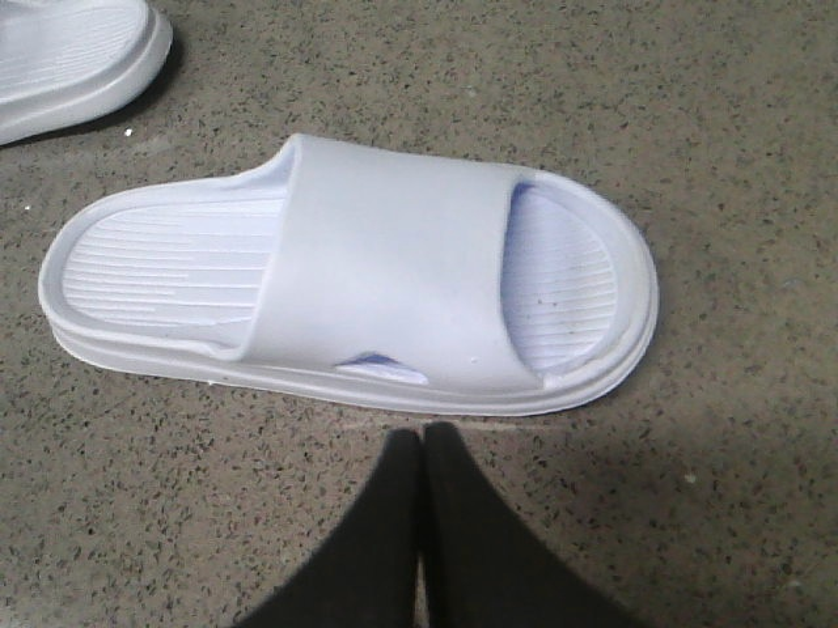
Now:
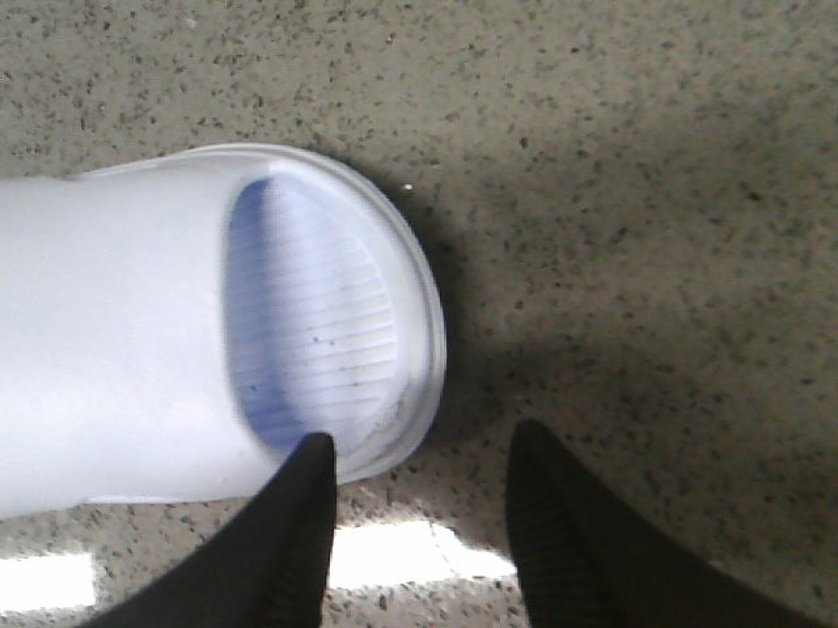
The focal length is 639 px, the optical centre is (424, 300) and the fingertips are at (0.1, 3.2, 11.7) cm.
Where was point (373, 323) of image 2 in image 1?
[595, 292]
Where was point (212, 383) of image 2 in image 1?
[486, 291]
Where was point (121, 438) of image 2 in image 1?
[417, 309]
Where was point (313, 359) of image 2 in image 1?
[535, 315]
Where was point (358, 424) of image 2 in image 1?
[569, 360]
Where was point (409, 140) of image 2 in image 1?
[628, 191]
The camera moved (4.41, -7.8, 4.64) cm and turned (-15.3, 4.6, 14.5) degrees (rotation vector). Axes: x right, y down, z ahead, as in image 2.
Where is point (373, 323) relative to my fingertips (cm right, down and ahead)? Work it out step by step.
Match in image 1: (595, 292)
Lens distortion: small
With the camera's turn undone = (595, 292) rotated by (15.3, -4.6, -14.5) degrees = (519, 82)
Shift in y = 82 - 323 = -241 px
Pixels from centre = 82 - 300 = -218 px
Depth = (focal length × move down - pixels from centre × move ahead) / shift = (639 × (-7.8) - (-218) × 4.64) / (-241) = (-4984.2 - (-1011.52)) / (-241) = -3972.68 / (-241) = 16.5 cm
Right of the camera = (x - centre x) × depth / focal length = (373 - 424) × 16.5 / 639 = -1.3 cm
Down from the camera = (y - centre y) × depth / focal length = (323 - 300) × 16.5 / 639 = 0.6 cm
From the fingertips = (right, down, depth) - fingertips = (-1.3, 0.6, 16.5) - (0.1, 3.2, 11.7) = (-1.4, -2.6, 4.8) cm
Between the fingers? no
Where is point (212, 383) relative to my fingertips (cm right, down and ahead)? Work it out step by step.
Match in image 1: (486, 291)
Lens distortion: small
With the camera's turn undone = (486, 291) rotated by (15.3, -4.6, -14.5) degrees = (410, 108)
Shift in y = 108 - 383 = -275 px
Pixels from centre = 108 - 300 = -192 px
Depth = (focal length × move down - pixels from centre × move ahead) / shift = (639 × (-7.8) - (-192) × 4.64) / (-275) = (-4984.2 - (-890.88)) / (-275) = -4093.32 / (-275) = 14.9 cm
Right of the camera = (x - centre x) × depth / focal length = (212 - 424) × 14.9 / 639 = -4.9 cm
Down from the camera = (y - centre y) × depth / focal length = (383 - 300) × 14.9 / 639 = 1.9 cm
From the fingertips = (right, down, depth) - fingertips = (-4.9, 1.9, 14.9) - (0.1, 3.2, 11.7) = (-5.0, -1.3, 3.2) cm
Between the fingers? no
